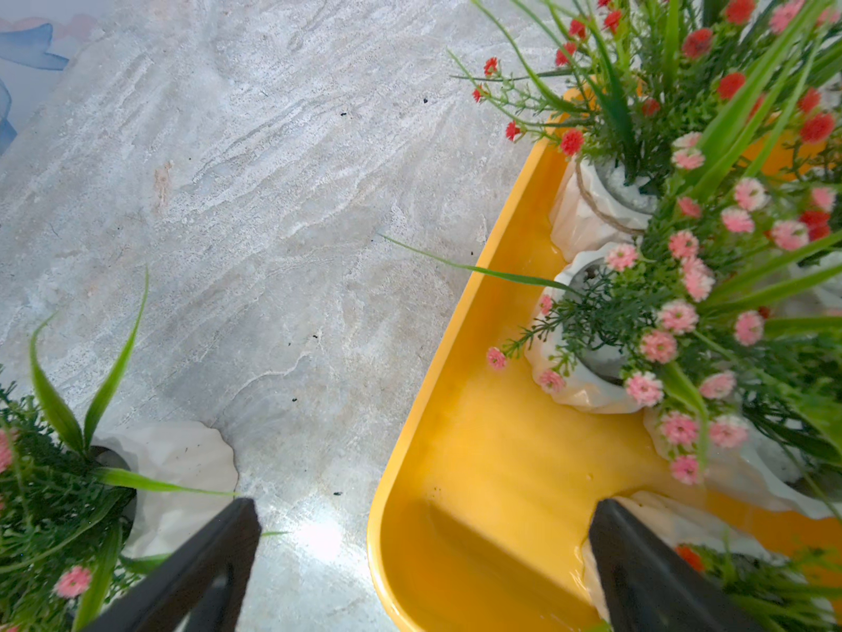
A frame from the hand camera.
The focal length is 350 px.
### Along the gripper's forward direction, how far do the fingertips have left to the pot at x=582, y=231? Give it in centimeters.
18.8 cm.

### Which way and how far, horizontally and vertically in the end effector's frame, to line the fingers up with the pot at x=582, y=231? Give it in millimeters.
106 mm right, then 26 mm up.

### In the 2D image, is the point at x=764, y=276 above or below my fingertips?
Above.

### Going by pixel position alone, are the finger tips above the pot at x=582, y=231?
No.

